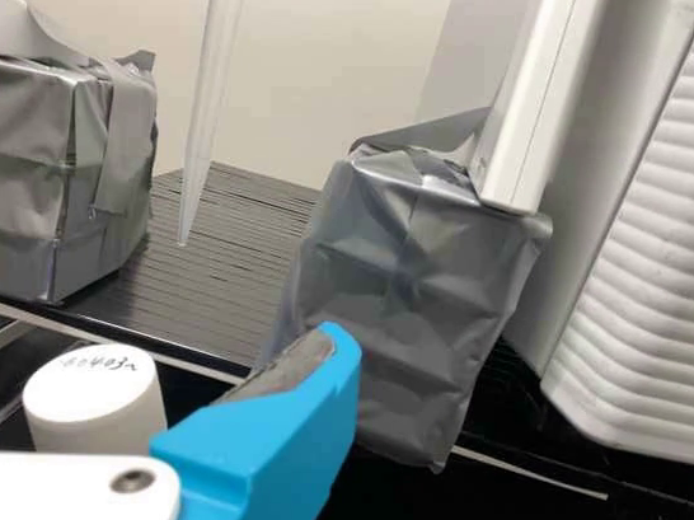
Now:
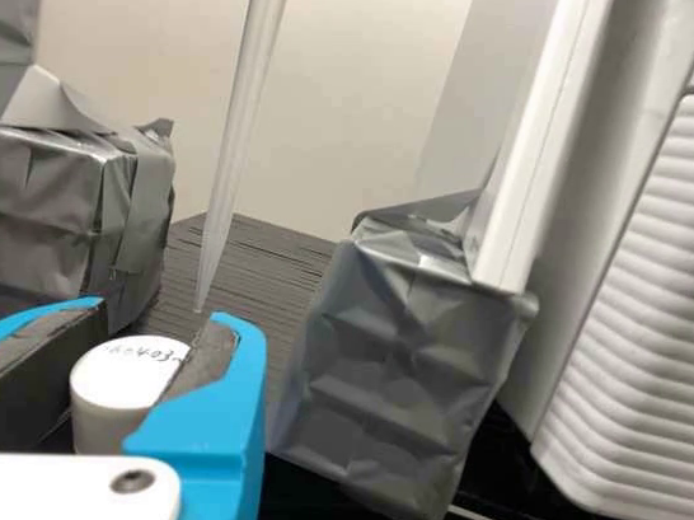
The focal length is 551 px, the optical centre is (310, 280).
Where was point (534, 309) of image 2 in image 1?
[548, 231]
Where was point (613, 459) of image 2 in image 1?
[631, 389]
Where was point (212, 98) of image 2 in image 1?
[200, 42]
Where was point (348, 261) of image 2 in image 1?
[344, 183]
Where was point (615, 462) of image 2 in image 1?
[634, 392]
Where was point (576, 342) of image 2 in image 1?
[592, 269]
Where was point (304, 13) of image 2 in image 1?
out of view
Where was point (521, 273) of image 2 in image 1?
[535, 190]
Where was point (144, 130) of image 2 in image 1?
[123, 62]
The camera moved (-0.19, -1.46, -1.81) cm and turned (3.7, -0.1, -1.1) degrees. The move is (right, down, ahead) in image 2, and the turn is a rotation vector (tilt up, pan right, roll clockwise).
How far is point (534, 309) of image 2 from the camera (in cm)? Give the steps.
In image 1: (548, 231)
Lens distortion: small
With the camera's turn undone = (548, 231) rotated by (-3.7, 0.1, 1.1) degrees = (549, 271)
Disparity in y = 271 − 309 = -38 px
Pixels from centre = 271 − 280 = -9 px
Depth = (focal length × move down − pixels from centre × move ahead) / disparity = (551 × (-1.46) − (-9) × (-1.81)) / (-38) = (-804.46 − 16.29) / (-38) = -820.75 / (-38) = 21.6 cm
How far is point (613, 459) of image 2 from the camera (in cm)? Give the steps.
In image 1: (631, 389)
Lens distortion: small
With the camera's turn undone = (631, 389) rotated by (-3.7, 0.1, 1.1) degrees = (635, 433)
Disparity in y = 433 − 459 = -26 px
Pixels from centre = 433 − 280 = 153 px
Depth = (focal length × move down − pixels from centre × move ahead) / disparity = (551 × (-1.46) − 153 × (-1.81)) / (-26) = (-804.46 − (-276.93)) / (-26) = -527.53 / (-26) = 20.3 cm
